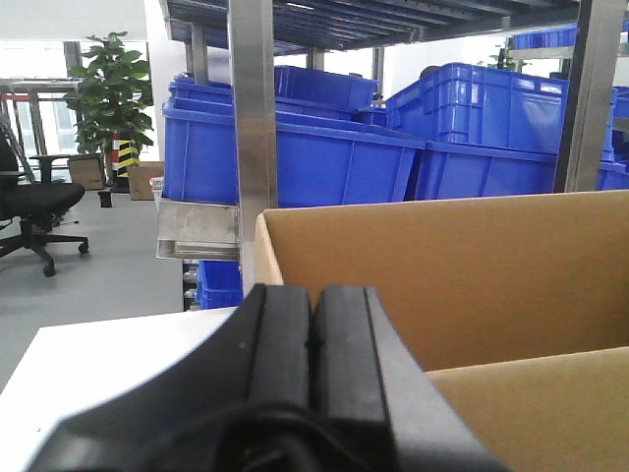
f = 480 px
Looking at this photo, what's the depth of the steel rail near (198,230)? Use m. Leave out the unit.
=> 0.840
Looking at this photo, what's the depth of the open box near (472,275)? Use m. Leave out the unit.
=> 0.516
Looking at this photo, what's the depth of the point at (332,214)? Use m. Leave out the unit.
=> 0.471
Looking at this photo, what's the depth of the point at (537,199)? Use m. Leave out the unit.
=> 0.513
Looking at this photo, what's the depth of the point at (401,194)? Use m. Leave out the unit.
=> 0.962
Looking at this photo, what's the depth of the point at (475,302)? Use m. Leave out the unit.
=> 0.523
